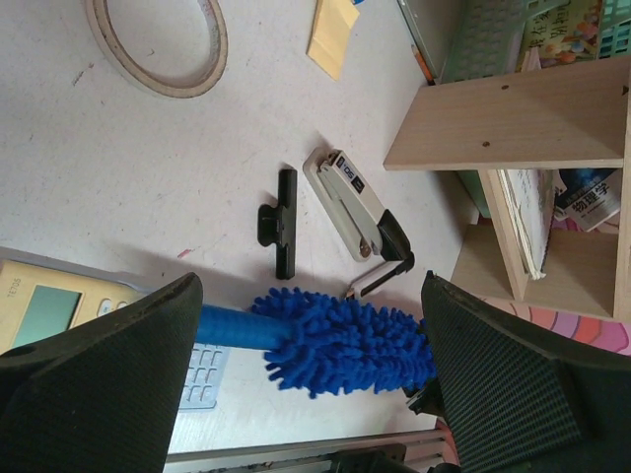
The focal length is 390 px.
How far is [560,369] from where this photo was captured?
0.068 metres

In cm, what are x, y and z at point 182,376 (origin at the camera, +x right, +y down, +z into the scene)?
(-4.4, 4.7, 12.9)

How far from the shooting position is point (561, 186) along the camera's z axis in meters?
0.665

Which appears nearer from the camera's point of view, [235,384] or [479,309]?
[479,309]

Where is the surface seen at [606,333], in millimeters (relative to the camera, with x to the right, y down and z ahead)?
(509, 170, 670)

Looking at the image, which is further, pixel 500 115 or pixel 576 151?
pixel 500 115

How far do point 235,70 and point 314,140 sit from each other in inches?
4.18

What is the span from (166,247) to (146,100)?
0.322 ft

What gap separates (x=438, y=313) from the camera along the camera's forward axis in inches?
5.18

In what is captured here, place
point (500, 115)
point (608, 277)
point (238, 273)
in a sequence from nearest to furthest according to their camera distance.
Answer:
point (238, 273) < point (500, 115) < point (608, 277)

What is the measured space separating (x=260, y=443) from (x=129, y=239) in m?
0.231

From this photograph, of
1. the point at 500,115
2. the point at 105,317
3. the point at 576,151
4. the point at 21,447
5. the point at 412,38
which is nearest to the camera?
the point at 21,447

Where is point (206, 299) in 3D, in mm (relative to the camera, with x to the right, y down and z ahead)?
(-84, 48, 298)

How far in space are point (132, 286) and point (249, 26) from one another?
0.714ft

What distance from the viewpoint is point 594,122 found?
0.367 meters

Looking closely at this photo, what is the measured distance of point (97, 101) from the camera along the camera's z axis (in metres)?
0.226

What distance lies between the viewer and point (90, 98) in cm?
22.2

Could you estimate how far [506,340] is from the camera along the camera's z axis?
8.7cm

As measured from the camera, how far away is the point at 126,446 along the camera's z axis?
0.295 ft

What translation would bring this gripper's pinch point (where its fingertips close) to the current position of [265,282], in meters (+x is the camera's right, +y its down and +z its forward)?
(-0.043, 0.023, 0.196)

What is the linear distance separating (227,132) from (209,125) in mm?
17

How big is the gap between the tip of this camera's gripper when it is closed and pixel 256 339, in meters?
0.137

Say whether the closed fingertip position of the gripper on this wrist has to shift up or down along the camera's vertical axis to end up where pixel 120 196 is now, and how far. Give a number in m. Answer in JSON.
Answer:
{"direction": "up", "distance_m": 0.043}

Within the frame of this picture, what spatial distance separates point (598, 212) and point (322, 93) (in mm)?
552

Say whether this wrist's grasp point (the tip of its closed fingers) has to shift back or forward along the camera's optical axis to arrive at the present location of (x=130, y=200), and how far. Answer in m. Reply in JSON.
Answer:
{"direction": "forward", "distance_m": 0.097}

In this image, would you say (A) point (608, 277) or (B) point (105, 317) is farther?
(A) point (608, 277)

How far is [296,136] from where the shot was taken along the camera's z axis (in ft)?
1.175
